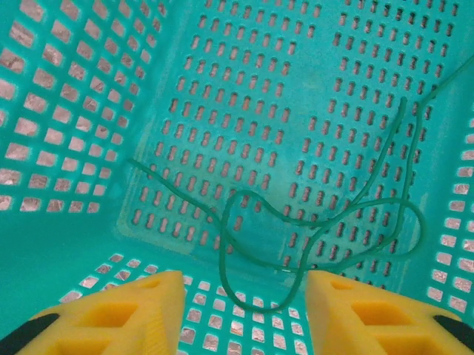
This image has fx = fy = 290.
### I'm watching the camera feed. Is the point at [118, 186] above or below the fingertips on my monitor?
The point at [118, 186] appears above the fingertips in the picture.

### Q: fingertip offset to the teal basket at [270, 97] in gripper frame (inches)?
Go 1in right, 1in up and 5in forward.

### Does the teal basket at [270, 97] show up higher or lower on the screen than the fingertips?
The teal basket at [270, 97] is higher in the camera image.

